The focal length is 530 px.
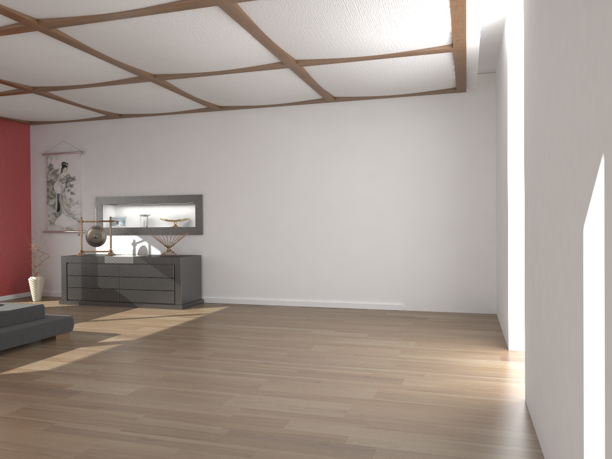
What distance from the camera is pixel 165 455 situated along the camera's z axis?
226 cm

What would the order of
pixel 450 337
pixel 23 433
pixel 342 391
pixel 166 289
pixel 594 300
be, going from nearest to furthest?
pixel 594 300 < pixel 23 433 < pixel 342 391 < pixel 450 337 < pixel 166 289

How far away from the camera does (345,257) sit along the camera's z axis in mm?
6186

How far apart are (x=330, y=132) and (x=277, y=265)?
1711mm

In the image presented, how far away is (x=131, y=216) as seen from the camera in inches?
288

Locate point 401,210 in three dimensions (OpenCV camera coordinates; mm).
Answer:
(1078, -220, 5994)

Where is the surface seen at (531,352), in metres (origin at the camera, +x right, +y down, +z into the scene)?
(1.13, 0.62, 2.65)

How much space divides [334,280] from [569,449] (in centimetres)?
460

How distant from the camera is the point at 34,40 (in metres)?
3.96

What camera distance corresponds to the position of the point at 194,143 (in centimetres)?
674

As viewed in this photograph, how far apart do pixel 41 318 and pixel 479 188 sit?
4.49 m

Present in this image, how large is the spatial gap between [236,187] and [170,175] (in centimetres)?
95

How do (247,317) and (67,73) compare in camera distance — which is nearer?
(67,73)

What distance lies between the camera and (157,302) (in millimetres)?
6280

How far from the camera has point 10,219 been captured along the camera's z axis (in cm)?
716

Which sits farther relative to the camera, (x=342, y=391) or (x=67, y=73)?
(x=67, y=73)

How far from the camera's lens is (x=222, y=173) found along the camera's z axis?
6.63 metres

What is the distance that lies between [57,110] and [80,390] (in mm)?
4143

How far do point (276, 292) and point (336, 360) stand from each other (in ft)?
8.87

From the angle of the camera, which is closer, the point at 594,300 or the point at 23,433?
the point at 594,300

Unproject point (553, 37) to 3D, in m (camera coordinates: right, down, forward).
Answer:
(0.90, -0.70, 1.93)

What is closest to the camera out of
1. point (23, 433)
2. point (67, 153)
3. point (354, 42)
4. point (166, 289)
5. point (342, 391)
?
point (23, 433)

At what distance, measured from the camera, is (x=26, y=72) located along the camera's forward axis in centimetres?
459
